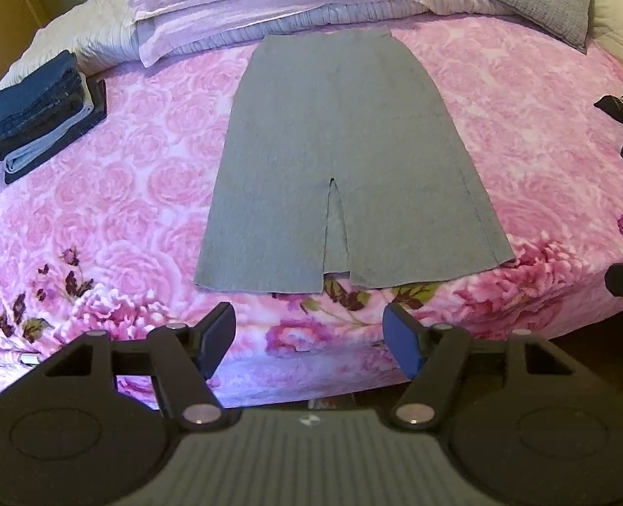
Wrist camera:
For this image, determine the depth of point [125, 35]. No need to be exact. around 70 centimeters
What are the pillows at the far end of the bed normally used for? Resting your head while sleeping
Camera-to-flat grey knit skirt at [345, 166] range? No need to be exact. around 56 centimeters
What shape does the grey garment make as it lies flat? It is roughly a trapezoid, narrow at the waist and wider at the hem, with a slit in the bottom edge.
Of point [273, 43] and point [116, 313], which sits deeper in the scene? point [273, 43]
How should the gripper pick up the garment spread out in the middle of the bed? Pinch an edge gently and lift
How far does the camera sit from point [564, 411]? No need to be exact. around 5 centimeters
